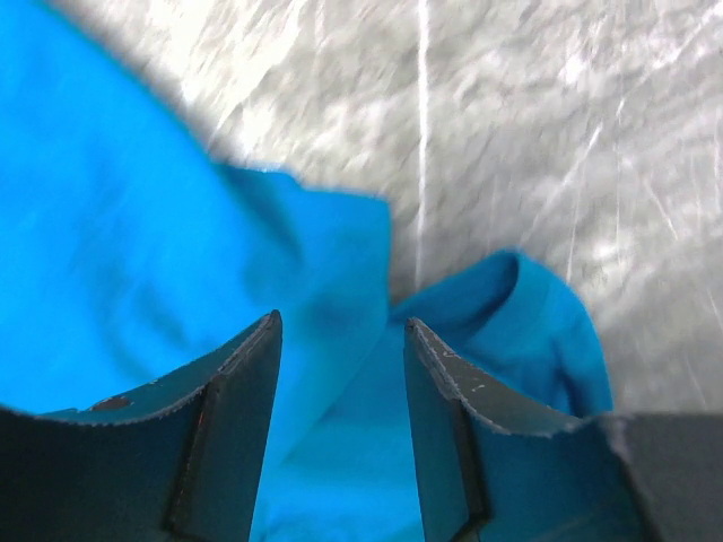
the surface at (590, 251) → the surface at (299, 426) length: 16.0 centimetres
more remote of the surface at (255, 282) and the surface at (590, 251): the surface at (590, 251)
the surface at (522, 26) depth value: 19.5 centimetres
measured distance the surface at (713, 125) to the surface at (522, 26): 10.3 centimetres
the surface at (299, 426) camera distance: 18.8 centimetres
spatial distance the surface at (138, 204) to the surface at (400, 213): 11.4 centimetres
